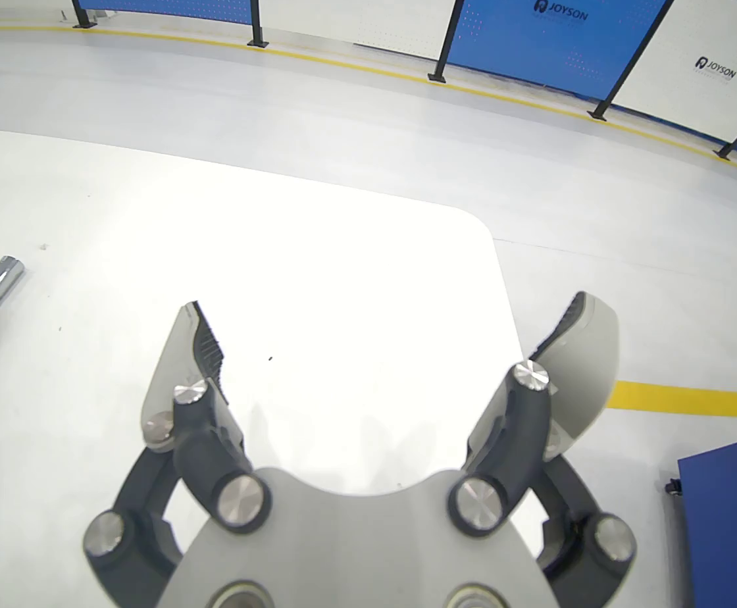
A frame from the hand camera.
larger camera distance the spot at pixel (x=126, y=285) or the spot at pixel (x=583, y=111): the spot at pixel (x=583, y=111)
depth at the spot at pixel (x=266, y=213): 36.2 centimetres
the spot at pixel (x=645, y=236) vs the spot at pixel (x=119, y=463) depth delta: 133.1 centimetres
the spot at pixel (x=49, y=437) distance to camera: 20.8 centimetres
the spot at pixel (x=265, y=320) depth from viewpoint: 28.5 centimetres
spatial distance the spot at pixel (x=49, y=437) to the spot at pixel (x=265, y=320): 16.6 centimetres
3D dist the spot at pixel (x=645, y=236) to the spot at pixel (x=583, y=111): 157.2 centimetres
